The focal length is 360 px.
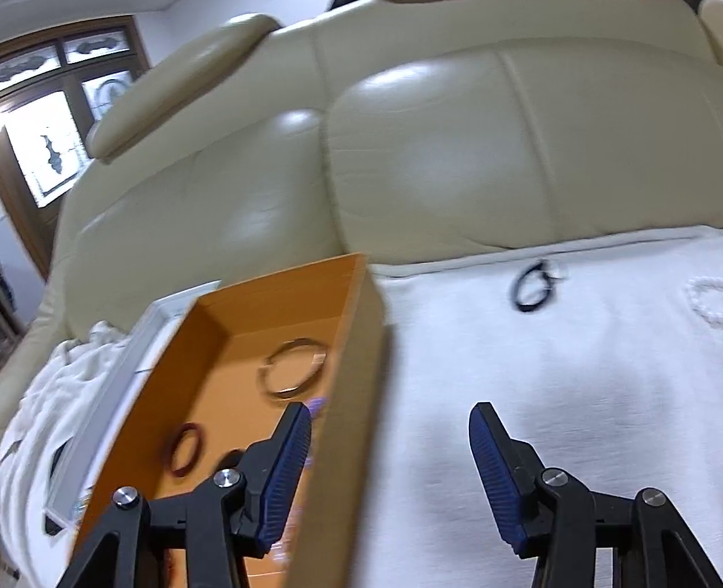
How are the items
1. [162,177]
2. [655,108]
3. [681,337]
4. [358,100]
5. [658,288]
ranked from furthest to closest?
[162,177] → [358,100] → [655,108] → [658,288] → [681,337]

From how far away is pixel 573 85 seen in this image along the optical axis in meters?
0.289

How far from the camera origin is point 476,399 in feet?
0.705

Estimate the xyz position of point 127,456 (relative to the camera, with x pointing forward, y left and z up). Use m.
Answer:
(0.229, 0.201, -0.131)

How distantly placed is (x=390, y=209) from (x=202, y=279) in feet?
0.896

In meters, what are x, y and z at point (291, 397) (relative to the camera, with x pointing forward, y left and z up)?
(0.269, 0.056, -0.080)

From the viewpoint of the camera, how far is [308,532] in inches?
5.42

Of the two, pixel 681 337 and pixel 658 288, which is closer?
pixel 681 337

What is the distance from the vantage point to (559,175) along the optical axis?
301 millimetres

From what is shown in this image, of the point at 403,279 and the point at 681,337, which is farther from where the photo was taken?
the point at 403,279

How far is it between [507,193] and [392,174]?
5.06 inches

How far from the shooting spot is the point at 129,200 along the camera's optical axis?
0.574 meters

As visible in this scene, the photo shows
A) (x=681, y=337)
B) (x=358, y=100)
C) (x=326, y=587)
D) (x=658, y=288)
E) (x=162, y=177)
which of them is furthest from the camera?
(x=162, y=177)

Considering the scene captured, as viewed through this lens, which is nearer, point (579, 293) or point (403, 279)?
point (579, 293)

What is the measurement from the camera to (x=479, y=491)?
6.46 inches

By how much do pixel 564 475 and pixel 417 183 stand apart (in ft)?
1.120

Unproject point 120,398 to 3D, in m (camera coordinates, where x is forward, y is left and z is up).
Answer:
(0.364, 0.310, -0.125)

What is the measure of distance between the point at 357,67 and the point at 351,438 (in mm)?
508

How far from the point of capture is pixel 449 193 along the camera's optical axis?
35.2cm

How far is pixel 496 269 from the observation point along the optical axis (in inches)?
12.89

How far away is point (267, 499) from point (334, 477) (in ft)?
0.372

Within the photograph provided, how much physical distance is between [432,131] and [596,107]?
0.188 m

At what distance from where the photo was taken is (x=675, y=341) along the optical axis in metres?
0.180
